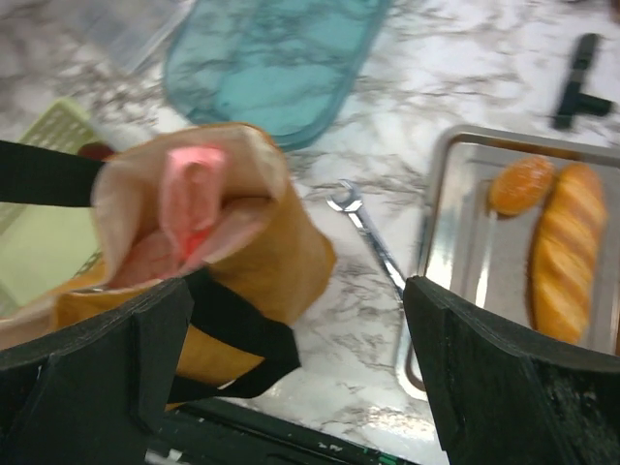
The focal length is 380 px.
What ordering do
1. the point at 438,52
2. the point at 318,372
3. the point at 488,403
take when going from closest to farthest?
1. the point at 488,403
2. the point at 318,372
3. the point at 438,52

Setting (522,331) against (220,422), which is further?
(220,422)

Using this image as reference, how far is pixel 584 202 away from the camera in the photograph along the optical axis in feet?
1.446

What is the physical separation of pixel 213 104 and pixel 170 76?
95 millimetres

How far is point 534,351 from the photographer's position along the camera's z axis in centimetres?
7.4

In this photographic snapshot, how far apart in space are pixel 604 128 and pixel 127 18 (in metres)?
0.735

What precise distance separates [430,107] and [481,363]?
1.668 feet

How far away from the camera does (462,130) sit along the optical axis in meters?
0.500

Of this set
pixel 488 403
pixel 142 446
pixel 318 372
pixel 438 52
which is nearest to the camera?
pixel 488 403

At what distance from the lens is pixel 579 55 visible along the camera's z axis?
49.4 cm

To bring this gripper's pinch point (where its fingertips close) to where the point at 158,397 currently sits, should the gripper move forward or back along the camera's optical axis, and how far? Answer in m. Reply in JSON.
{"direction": "back", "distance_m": 0.032}

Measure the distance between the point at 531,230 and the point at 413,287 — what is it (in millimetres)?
414

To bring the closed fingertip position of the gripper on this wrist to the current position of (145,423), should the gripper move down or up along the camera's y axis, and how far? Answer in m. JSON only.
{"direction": "down", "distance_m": 0.034}

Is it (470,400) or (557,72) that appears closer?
(470,400)

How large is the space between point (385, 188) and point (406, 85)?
0.156 m

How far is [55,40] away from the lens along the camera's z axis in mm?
649

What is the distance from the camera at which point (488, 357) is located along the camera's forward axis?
0.080 meters

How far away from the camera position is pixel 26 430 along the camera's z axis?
0.065 metres

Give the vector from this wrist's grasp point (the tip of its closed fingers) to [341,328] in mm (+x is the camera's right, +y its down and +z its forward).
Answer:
(43, 101, 339)

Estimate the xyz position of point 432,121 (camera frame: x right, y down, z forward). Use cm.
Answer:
(16.6, -15.6, 52.5)

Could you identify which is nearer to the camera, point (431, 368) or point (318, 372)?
point (431, 368)

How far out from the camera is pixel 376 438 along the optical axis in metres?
0.457

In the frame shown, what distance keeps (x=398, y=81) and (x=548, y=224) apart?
0.908 feet

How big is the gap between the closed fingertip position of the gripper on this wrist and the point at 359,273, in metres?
0.358

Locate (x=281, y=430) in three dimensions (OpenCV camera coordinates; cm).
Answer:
(-3.9, 24.7, 47.7)

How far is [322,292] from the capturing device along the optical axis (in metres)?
0.487

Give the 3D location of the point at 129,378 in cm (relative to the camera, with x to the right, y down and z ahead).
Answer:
(-4.8, 3.8, 9.9)
